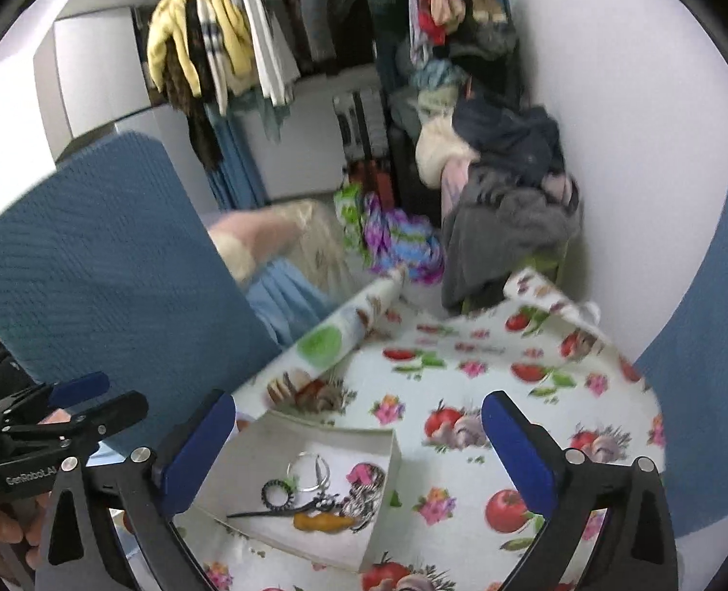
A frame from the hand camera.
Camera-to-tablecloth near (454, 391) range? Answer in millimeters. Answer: 452 mm or so.
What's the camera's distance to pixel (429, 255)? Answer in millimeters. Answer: It's roughly 1308 mm from the lens.
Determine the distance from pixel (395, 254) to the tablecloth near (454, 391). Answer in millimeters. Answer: The distance is about 999 mm.
